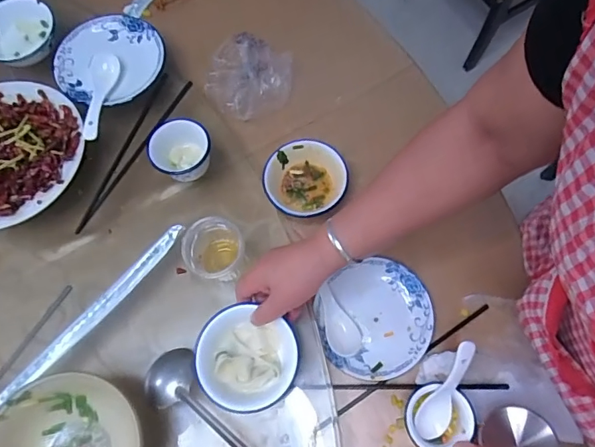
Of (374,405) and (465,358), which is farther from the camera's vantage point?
(374,405)

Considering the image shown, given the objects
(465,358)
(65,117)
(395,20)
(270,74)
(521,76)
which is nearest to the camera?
(521,76)

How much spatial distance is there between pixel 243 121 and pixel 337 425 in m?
0.44

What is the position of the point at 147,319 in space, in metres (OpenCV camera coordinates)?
(-0.195, 0.126, 0.619)

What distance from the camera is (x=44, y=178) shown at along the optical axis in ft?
2.03

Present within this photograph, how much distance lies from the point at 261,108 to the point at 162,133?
0.16m

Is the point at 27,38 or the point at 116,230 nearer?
the point at 116,230

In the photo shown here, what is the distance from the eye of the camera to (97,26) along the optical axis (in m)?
0.70

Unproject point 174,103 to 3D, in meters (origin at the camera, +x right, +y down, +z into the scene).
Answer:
(-0.180, -0.177, 0.693)

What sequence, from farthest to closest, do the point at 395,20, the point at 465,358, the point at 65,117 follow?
1. the point at 395,20
2. the point at 65,117
3. the point at 465,358

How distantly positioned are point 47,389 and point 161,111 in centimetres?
39.2

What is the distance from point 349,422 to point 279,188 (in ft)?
1.05

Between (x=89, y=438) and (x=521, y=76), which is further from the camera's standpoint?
(x=89, y=438)

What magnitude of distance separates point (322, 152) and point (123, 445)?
422mm

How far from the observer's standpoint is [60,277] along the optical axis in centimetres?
65.0

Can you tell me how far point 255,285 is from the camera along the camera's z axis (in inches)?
20.12

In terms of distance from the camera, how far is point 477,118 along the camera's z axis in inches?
15.24

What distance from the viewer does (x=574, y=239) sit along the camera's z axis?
27.9 cm

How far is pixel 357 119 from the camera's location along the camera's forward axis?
69.2 cm

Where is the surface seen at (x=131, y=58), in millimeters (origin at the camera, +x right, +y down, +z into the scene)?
(-246, -246, 699)

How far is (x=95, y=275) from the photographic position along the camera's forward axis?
656 millimetres

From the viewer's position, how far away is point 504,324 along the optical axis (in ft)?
1.92

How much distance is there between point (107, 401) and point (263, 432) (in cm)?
17.4
